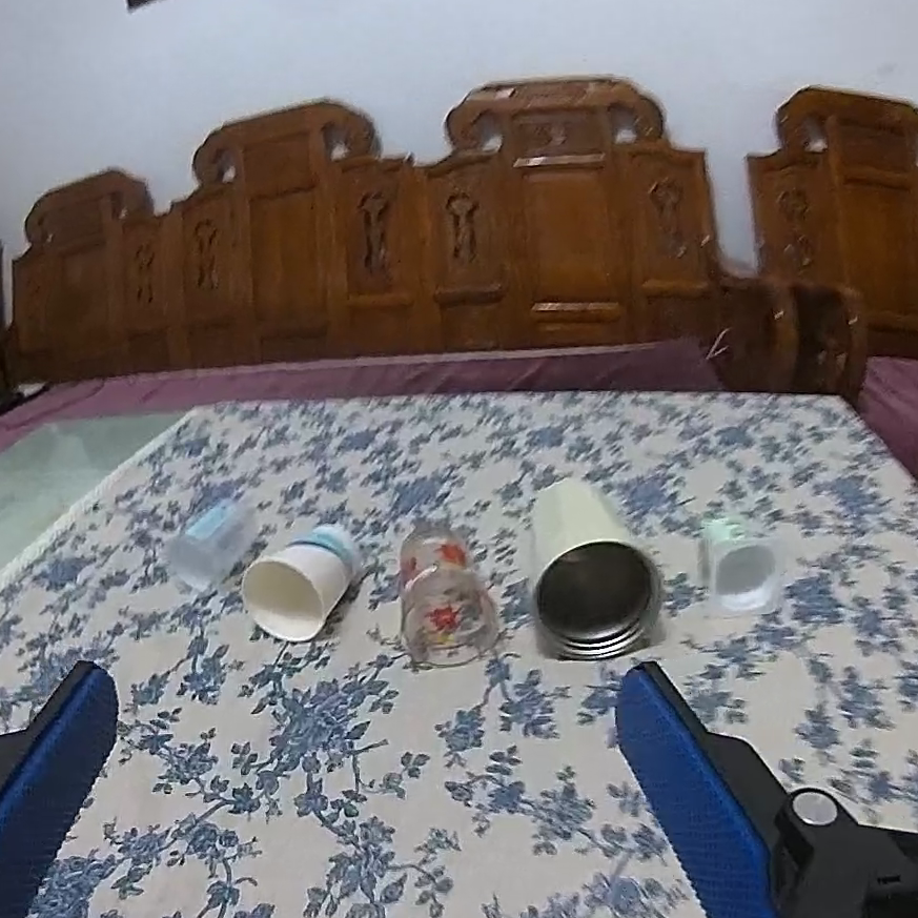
A gripper closing on the white paper cup near (x=300, y=586) needs an opening of about 63 mm.
The distance from the camera to the cream steel tumbler near (x=593, y=572) is 434 mm.
Measured from the camera, the white paper cup near (x=300, y=586) is 465 mm away.
Judging from the image, the white paper cup near (x=300, y=586) is about 100 mm long.
The camera depth at the small green-white cup near (x=739, y=565) is 407 mm.
